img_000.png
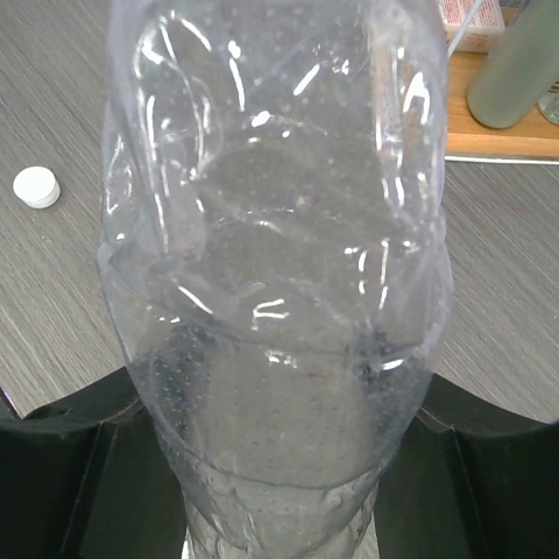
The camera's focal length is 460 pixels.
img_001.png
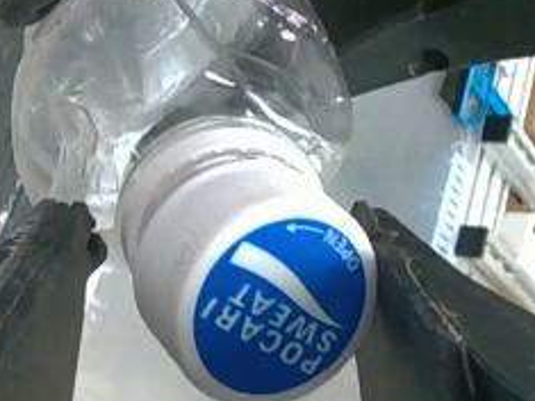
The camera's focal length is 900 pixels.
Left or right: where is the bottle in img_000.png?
Right.
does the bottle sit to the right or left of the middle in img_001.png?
Left.
